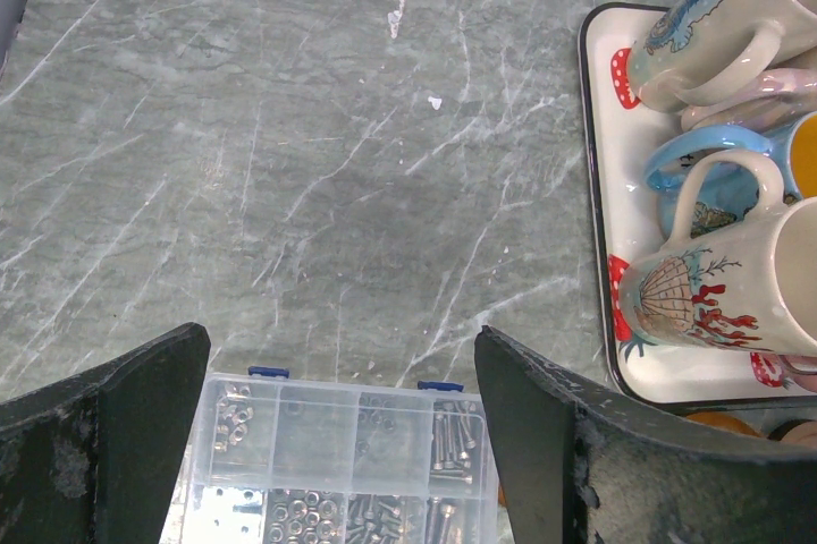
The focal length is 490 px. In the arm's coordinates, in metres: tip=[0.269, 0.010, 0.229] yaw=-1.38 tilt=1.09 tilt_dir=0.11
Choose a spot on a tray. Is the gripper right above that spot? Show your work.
Tray: pixel (682, 379)
Going straight down, the gripper lands at: (299, 354)
Error right in the picture ≈ 0.313 m
Error up in the picture ≈ -0.014 m
Picture right, in the arm's axes = (cos(yaw), sin(yaw)) = (cos(-1.38), sin(-1.38)) = (0.190, -0.982)
Picture up, in the arm's axes = (-sin(yaw), cos(yaw)) = (0.982, 0.190)
Move = error right × picture right + error up × picture up = 0.313 × (0.190, -0.982) + (-0.014) × (0.982, 0.190) = (0.046, -0.310) m
Target = tip + move = (0.269, 0.010) + (0.046, -0.310) = (0.315, -0.300) m
Distance to move = √(0.046² + (-0.310)²) = 0.313 m
Lined up (within 0.02 m)? 0.313 ≥ 0.02, so no
